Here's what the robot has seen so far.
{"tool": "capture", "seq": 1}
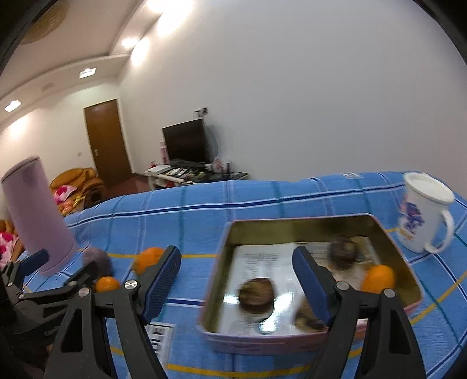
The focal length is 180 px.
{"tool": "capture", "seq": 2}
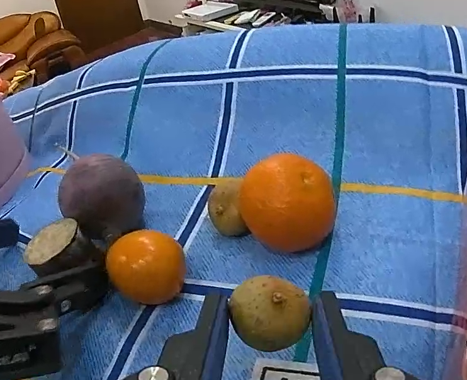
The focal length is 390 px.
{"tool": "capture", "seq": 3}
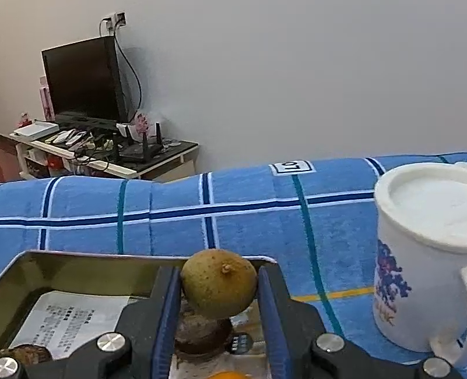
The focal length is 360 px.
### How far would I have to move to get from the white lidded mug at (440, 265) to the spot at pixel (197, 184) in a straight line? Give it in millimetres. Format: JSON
{"value_mm": 211}

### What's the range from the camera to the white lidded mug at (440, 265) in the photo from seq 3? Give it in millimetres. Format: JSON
{"value_mm": 159}

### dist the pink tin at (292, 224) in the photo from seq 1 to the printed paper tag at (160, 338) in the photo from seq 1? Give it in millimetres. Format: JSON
{"value_mm": 206}

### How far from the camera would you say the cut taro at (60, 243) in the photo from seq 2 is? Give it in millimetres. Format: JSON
{"value_mm": 182}

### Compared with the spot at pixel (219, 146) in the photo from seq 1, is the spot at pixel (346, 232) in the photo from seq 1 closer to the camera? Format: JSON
{"value": true}

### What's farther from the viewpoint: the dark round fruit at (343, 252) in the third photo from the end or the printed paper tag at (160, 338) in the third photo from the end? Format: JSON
{"value": "dark round fruit"}

